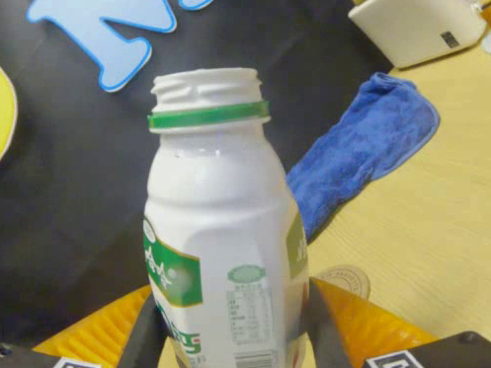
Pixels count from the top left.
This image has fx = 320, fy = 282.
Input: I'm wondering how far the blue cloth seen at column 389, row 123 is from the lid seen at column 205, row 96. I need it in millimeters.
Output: Estimated: 405 millimeters.
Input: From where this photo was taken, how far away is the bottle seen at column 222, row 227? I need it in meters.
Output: Estimated at 0.083 meters.
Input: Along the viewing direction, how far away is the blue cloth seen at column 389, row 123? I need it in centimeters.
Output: The depth is 41.2 centimeters.
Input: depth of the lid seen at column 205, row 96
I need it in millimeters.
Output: Looks like 88 millimeters.
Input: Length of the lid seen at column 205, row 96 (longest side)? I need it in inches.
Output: I'd put the lid seen at column 205, row 96 at 1.2 inches.
